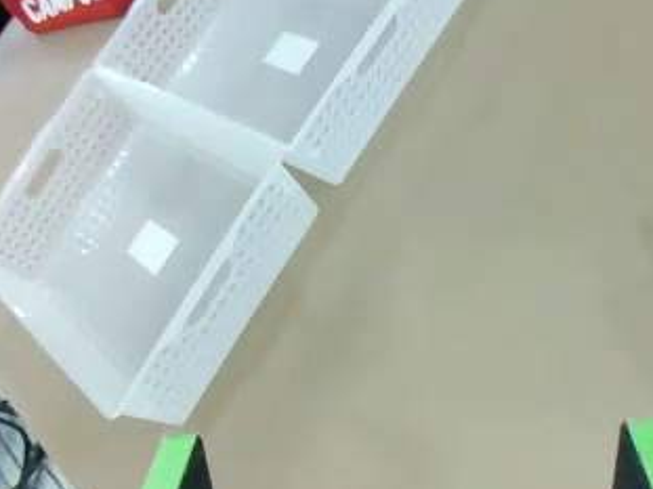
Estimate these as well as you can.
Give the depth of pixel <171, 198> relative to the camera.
658 millimetres.

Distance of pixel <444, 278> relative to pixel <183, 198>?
261 millimetres.

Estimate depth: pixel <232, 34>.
715 millimetres.

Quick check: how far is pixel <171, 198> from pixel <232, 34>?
177 millimetres.

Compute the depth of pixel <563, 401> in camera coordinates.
418 millimetres.

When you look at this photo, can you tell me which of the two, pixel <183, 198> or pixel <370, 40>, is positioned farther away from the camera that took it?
Pixel <183, 198>.

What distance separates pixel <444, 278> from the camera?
492 millimetres.

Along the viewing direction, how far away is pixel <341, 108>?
530 millimetres.

